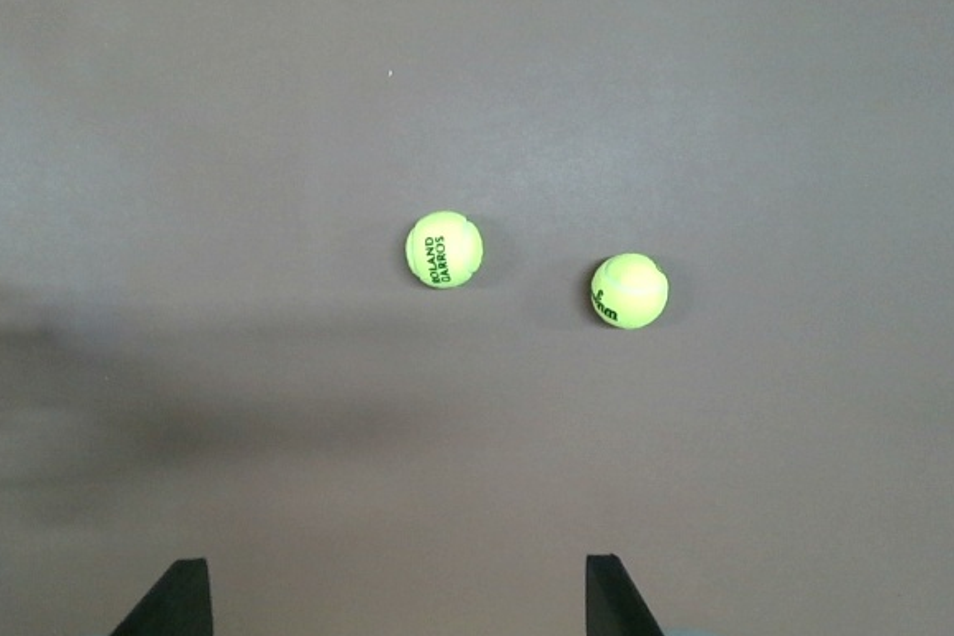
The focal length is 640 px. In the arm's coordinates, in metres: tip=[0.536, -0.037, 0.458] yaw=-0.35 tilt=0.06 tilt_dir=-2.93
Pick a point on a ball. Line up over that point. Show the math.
Ball: at (445, 249)
Where the gripper would land: (446, 327)
Offset right in the image ≈ 0.001 m
Offset up in the image ≈ 0.076 m
Image right, in the arm's axes = (cos(yaw), sin(yaw)) = (cos(-0.35), sin(-0.35)) = (0.939, -0.343)
Image up, in the arm's axes = (-sin(yaw), cos(yaw)) = (0.343, 0.939)
Move = offset right * image right + offset up * image up = 0.001 * (0.939, -0.343) + 0.076 * (0.343, 0.939) = (0.027, 0.071) m
New position = tip + move = (0.536, -0.037) + (0.027, 0.071) = (0.563, 0.034) m
Length of the move = sqrt(0.027^2 + 0.071^2) = 0.076 m
Lined up to begin with (within 0.02 m)? 0.076 >= 0.02, so no
